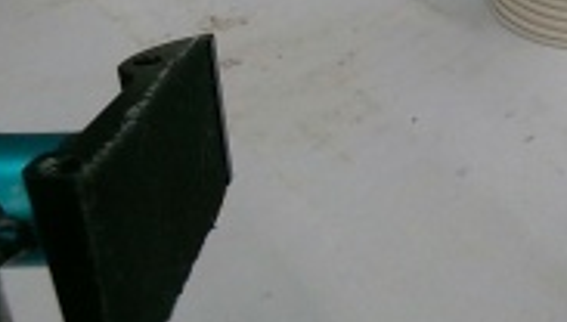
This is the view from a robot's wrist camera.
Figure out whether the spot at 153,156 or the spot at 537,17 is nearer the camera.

the spot at 153,156

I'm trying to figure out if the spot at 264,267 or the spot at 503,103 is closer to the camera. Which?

the spot at 264,267

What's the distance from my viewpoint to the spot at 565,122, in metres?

0.248 metres

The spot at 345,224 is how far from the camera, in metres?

0.224 metres

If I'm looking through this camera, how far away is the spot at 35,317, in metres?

0.212 metres

